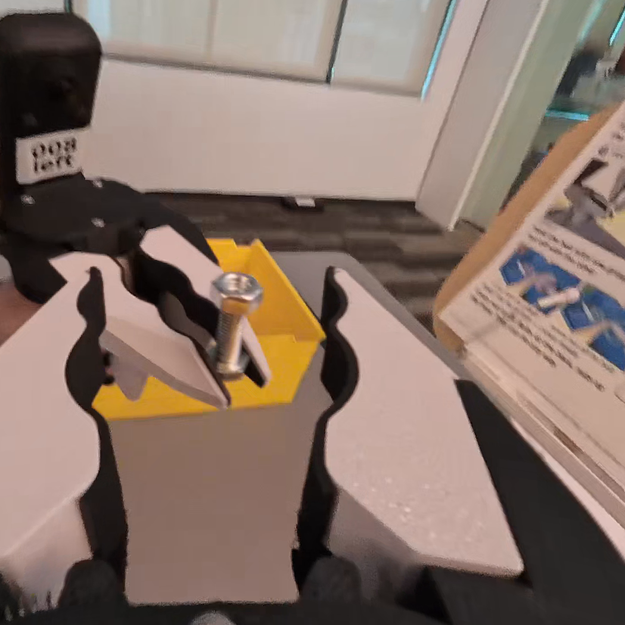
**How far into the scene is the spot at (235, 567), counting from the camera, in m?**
roughly 0.367 meters

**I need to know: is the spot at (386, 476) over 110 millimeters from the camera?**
no

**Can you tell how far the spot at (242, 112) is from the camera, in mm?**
roughly 2886 millimeters

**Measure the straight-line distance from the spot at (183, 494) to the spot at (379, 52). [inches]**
roughly 130.5 inches

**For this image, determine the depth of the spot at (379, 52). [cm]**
roughly 314.9 centimeters

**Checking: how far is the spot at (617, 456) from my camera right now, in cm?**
roughly 35.3 centimeters

